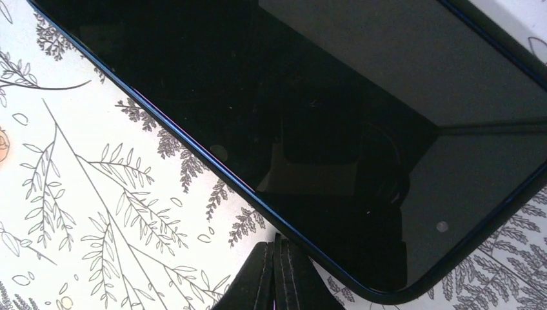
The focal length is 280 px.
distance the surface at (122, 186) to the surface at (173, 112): 3.8 cm
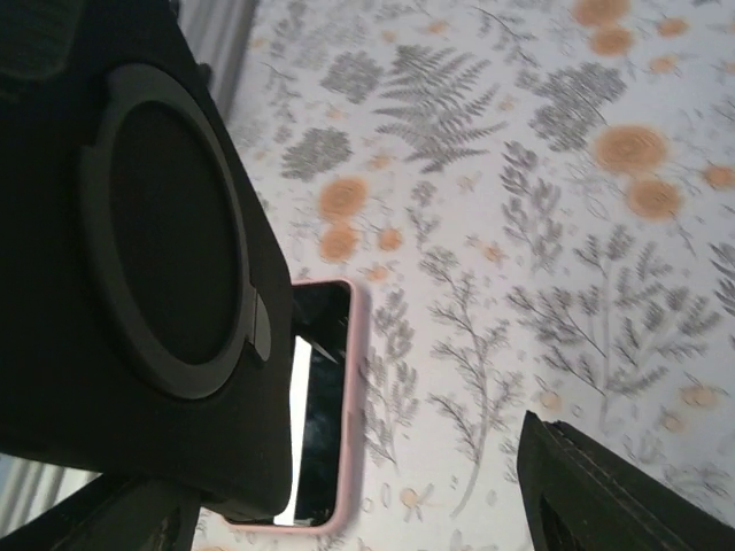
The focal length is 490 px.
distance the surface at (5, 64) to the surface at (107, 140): 1.7 cm
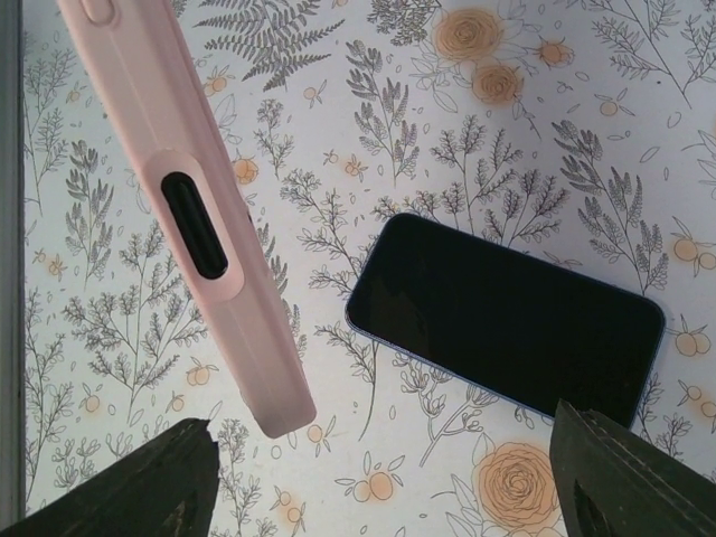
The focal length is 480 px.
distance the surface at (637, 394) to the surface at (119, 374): 27.6 cm
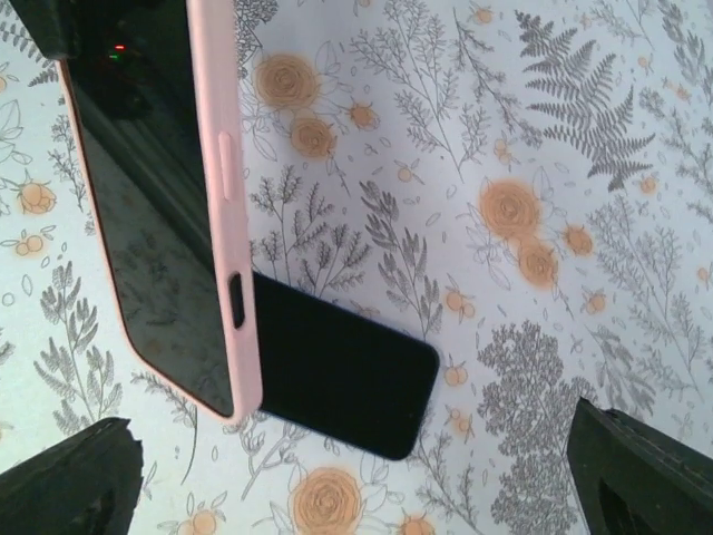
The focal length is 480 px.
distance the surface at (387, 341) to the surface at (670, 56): 34.7 cm
